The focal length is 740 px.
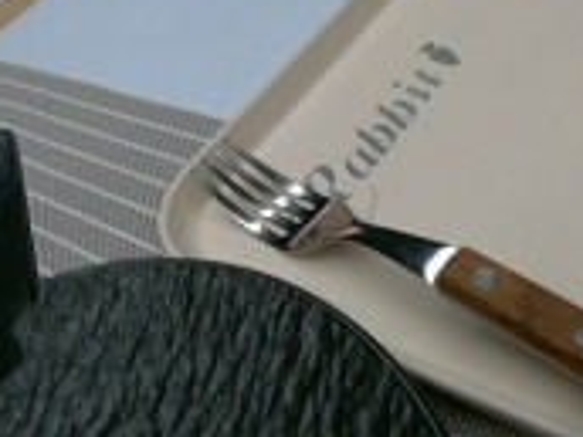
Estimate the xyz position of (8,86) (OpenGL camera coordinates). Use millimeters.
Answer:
(-146, 68, -379)

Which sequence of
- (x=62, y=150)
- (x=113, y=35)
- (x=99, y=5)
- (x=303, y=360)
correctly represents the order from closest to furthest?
(x=303, y=360) → (x=62, y=150) → (x=113, y=35) → (x=99, y=5)

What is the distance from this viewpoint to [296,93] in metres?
0.279

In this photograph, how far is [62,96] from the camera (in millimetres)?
351

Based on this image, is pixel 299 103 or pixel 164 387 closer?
pixel 164 387

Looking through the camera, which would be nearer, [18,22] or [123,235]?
[123,235]

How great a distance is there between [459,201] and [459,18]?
10.0 cm

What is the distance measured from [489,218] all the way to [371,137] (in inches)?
2.31

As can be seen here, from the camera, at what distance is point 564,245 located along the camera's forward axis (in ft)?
0.637

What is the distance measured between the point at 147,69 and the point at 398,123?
143 millimetres

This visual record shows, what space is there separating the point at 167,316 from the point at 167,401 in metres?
0.024

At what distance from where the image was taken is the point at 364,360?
0.554 feet

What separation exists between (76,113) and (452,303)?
0.712ft

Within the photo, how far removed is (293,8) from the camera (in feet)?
1.105

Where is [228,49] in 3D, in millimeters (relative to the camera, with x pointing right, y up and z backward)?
(-28, 77, -331)

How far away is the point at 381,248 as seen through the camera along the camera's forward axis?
0.196m

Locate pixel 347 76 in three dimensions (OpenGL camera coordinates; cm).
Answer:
(2.2, 5.5, -28.0)

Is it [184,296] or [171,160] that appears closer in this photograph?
[184,296]

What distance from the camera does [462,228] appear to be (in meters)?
0.209

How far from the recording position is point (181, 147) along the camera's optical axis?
28.8 cm

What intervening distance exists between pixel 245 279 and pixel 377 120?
8.8 cm

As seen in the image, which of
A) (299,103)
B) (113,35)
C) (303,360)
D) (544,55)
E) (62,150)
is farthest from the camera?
(113,35)

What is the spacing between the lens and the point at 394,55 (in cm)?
28.0
